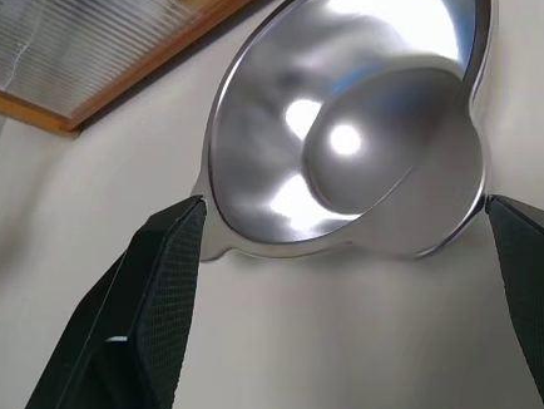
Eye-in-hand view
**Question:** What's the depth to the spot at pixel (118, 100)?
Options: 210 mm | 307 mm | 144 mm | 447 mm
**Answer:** 447 mm

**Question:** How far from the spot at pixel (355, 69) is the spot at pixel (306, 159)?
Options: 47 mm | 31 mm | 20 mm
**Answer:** 47 mm

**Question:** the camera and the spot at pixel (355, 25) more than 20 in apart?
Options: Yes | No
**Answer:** No

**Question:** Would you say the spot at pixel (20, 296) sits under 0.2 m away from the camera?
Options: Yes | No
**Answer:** No

